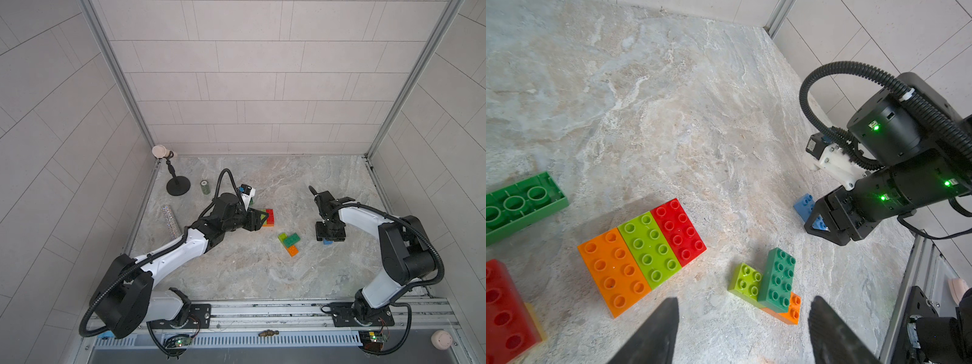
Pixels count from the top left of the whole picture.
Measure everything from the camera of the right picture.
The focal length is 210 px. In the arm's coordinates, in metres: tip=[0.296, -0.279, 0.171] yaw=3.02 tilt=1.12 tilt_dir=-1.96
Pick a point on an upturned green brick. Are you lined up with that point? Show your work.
Upturned green brick: at (508, 208)
Going straight down, the gripper lands at: (667, 320)
Error right in the picture ≈ -0.151 m
Error up in the picture ≈ 0.074 m
Picture right, in the arm's axes = (cos(yaw), sin(yaw)) = (cos(3.02), sin(3.02)) = (-0.993, 0.121)
Picture up, in the arm's axes = (-sin(yaw), cos(yaw)) = (-0.121, -0.993)
Move = error right × picture right + error up × picture up = -0.151 × (-0.993, 0.121) + 0.074 × (-0.121, -0.993) = (0.141, -0.092) m
Target = tip + move = (0.296, -0.279) + (0.141, -0.092) = (0.437, -0.371) m
Distance to move = √(0.141² + (-0.092)²) = 0.168 m
Lined up (within 0.02 m)? 0.168 ≥ 0.02, so no
